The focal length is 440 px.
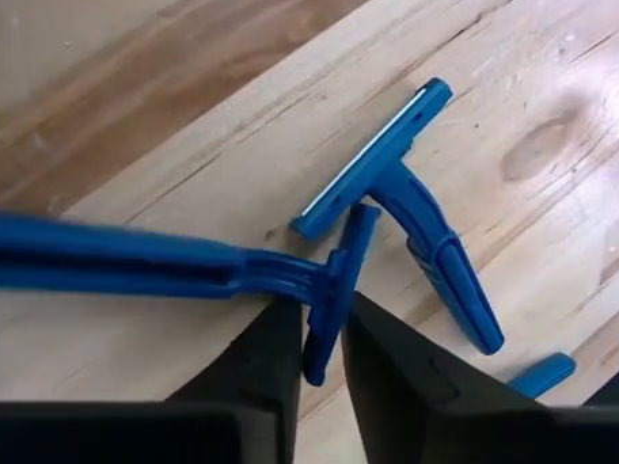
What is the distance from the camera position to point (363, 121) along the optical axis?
9.3 centimetres

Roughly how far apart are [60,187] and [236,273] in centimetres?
3.6

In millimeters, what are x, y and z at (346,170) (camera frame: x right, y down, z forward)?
(8, -13, 96)

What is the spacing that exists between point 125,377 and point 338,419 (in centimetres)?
8.0

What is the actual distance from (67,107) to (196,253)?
0.032 metres

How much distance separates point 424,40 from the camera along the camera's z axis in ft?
0.298

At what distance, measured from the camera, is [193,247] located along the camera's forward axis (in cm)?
8.1

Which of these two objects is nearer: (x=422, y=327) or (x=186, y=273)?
(x=186, y=273)

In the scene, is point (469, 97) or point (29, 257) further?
point (469, 97)

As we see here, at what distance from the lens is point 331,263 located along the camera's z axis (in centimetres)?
9.5

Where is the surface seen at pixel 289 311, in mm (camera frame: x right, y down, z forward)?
(-4, 16, 89)

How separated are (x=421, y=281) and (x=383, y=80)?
6.5 cm

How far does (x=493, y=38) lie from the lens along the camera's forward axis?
10.1 centimetres

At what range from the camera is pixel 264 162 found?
0.276ft

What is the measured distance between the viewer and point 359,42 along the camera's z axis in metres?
0.083

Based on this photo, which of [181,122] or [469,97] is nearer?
[181,122]

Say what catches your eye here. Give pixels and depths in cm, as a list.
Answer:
- dark-blue razor (99,259): 7.3 cm

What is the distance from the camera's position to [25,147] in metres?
0.061
